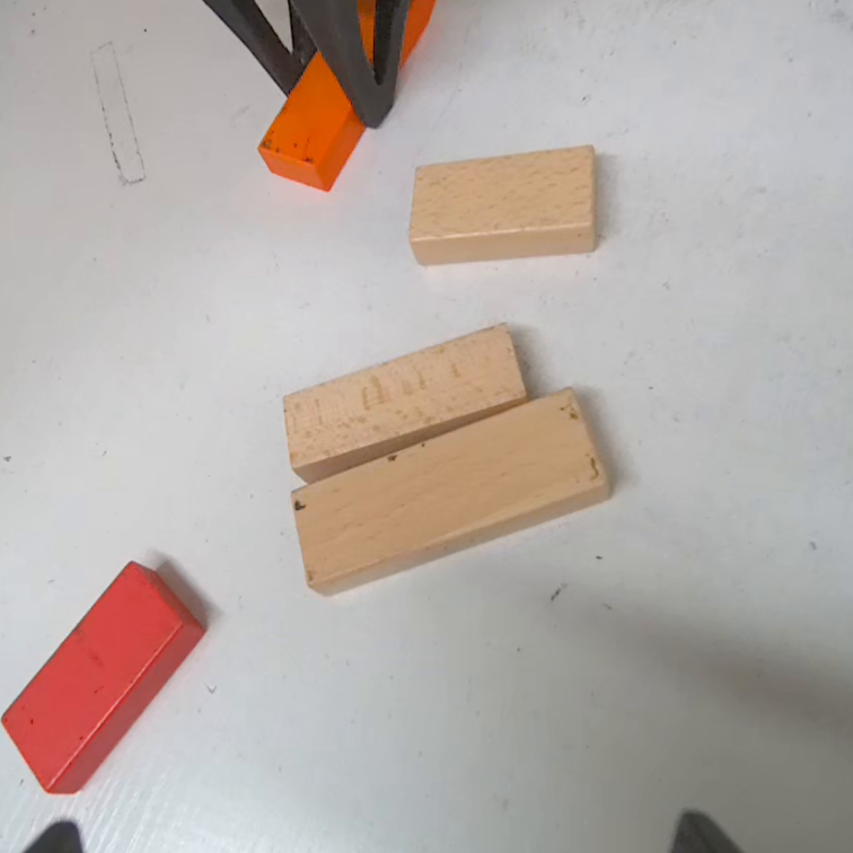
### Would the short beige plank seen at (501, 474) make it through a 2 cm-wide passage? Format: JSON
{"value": false}

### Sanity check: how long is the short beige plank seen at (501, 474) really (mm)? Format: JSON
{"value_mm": 89}

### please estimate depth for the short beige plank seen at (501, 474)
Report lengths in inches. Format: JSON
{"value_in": 8.6}

